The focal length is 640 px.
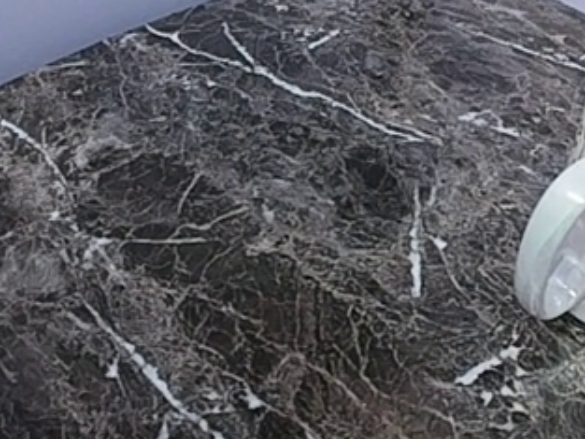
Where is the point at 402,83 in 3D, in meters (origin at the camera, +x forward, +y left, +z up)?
(0.470, -0.082, 0.103)

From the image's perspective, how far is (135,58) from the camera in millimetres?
508

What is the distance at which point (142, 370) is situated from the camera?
29.9 centimetres

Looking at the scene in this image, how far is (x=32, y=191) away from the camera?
39.5 centimetres

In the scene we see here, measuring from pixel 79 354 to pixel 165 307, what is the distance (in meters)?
0.051

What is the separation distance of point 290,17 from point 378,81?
0.415 ft

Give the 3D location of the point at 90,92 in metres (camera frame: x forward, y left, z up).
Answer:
(0.476, 0.157, 0.099)

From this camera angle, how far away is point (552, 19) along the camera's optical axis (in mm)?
551

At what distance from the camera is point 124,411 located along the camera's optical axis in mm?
284

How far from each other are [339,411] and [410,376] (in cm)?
3.9

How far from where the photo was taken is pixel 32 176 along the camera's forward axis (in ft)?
1.332

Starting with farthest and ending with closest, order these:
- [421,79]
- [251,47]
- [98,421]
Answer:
[251,47], [421,79], [98,421]

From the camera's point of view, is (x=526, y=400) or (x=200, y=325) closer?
(x=526, y=400)

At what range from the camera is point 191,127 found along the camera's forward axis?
0.436 metres

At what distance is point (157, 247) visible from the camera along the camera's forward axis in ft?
1.170

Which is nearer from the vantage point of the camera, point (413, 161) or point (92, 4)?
point (413, 161)

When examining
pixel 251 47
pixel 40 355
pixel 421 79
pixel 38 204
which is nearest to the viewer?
pixel 40 355

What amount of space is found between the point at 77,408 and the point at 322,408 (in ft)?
0.381

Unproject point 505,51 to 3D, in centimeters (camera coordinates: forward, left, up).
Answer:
(50.4, -17.7, 14.2)

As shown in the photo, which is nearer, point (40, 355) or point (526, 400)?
point (526, 400)

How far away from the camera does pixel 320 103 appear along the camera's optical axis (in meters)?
0.452

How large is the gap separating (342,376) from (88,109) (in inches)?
11.29

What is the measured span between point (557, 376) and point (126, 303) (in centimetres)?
22.3
